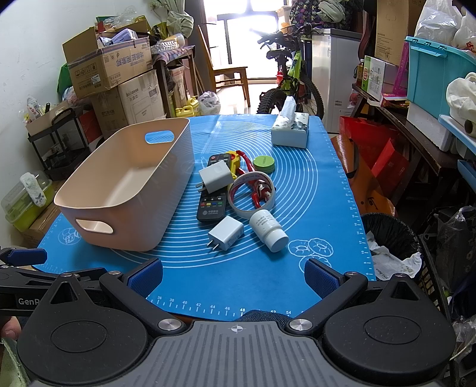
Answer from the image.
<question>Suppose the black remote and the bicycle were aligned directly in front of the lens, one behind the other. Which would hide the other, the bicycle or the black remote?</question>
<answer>The black remote</answer>
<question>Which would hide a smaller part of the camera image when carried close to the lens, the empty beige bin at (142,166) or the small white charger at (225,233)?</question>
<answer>The small white charger</answer>
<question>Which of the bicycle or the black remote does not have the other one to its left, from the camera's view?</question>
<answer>The black remote</answer>
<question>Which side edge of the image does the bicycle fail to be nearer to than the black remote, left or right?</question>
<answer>Left</answer>
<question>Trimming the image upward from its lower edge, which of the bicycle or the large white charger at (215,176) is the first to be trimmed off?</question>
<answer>The large white charger</answer>
